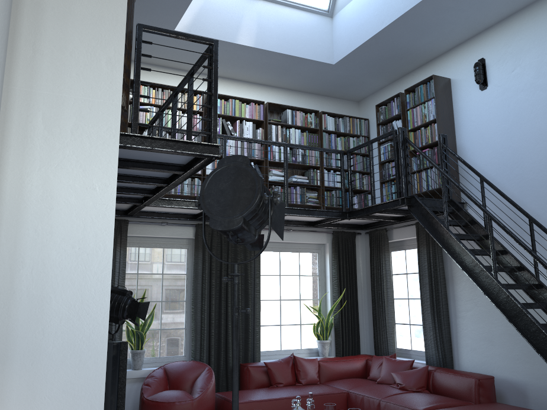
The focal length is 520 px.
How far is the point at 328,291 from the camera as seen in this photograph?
773cm

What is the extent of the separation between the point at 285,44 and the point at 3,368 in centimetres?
577

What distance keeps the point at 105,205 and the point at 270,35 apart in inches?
206

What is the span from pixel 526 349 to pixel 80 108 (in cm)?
517

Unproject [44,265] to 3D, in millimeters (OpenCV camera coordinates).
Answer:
(-802, 210, 1845)

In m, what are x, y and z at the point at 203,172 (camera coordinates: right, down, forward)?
(-0.92, -0.43, 6.90)

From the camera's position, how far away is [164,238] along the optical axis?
686 cm

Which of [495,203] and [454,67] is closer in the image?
[495,203]

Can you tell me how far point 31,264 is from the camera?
1.83 metres

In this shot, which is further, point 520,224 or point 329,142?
point 329,142

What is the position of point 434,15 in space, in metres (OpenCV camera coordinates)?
(1.82, -2.14, 5.84)

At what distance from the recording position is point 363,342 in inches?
307

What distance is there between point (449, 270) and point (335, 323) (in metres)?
1.89

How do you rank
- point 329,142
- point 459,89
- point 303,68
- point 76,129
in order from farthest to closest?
point 329,142, point 303,68, point 459,89, point 76,129

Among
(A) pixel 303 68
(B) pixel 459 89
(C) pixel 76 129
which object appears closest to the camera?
(C) pixel 76 129

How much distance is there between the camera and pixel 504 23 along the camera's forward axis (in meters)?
5.92

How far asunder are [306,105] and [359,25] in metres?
1.73

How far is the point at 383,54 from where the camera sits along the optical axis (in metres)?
6.80

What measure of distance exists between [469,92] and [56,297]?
5752mm

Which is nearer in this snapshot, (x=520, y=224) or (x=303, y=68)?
(x=520, y=224)

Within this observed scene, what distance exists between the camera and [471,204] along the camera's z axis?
20.4 ft

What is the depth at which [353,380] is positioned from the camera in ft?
22.1

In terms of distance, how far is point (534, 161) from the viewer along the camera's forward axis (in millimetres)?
5494
